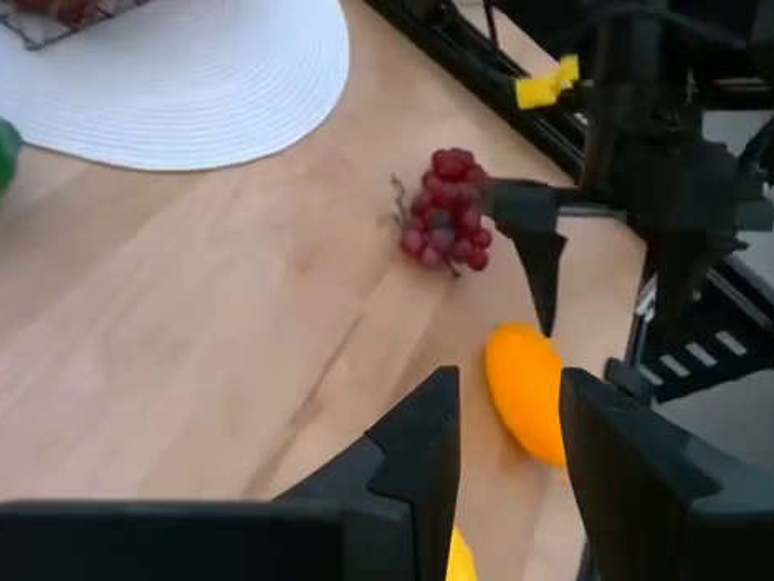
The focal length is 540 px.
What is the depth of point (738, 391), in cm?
202.3
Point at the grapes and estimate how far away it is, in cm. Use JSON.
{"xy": [449, 209], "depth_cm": 41.7}
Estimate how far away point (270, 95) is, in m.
0.417
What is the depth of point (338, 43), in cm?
48.1
